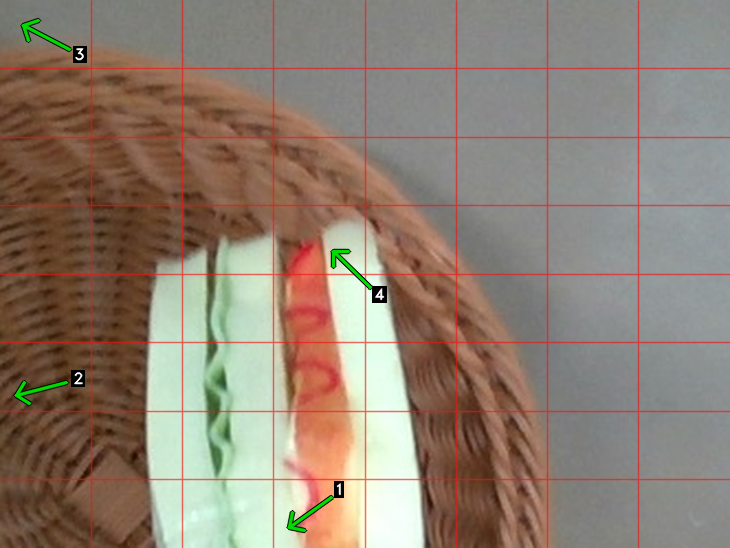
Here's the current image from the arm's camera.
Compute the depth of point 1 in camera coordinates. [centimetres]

12.9 cm.

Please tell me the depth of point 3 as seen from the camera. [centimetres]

29.3 cm.

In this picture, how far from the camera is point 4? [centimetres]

15.3 cm.

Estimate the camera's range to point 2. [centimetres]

29.0 cm.

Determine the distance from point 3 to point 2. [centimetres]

12.1 cm.

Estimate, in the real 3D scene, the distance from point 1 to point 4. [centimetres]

4.9 cm.

